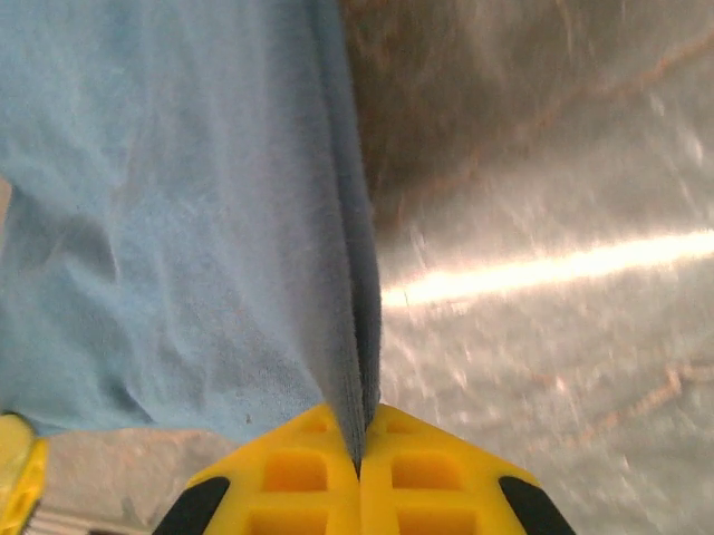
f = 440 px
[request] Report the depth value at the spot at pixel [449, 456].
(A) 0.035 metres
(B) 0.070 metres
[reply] B
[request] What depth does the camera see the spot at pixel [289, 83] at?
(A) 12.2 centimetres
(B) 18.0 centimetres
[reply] A
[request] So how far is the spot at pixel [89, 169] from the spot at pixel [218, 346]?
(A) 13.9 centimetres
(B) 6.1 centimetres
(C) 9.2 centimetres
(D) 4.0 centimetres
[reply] C
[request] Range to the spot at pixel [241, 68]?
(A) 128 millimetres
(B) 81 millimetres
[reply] A
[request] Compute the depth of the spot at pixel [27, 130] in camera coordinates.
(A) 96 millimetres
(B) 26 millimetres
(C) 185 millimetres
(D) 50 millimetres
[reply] C
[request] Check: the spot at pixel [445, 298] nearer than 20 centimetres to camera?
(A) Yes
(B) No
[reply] A
